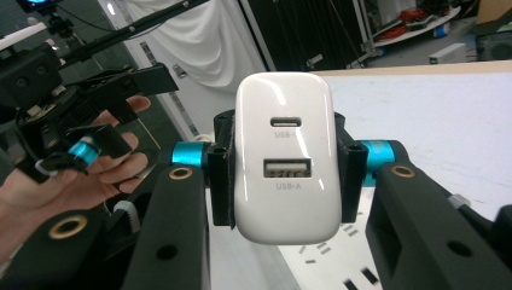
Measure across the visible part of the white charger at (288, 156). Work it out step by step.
Physical size ≈ 6.3 cm
Endpoints: (288, 73), (288, 244)
Size in pixels = 244 - 73 = 171 px
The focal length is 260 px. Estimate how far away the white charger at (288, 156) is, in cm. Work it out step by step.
Distance from the camera = focal length * physical size / size in pixels = 260 * 6.3 / 171 = 9.6 cm
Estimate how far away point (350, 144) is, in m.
0.089
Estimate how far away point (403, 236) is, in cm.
6.0
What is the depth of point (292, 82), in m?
0.102
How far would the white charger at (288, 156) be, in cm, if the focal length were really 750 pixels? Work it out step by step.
Distance from the camera = focal length * physical size / size in pixels = 750 * 6.3 / 171 = 27.6 cm
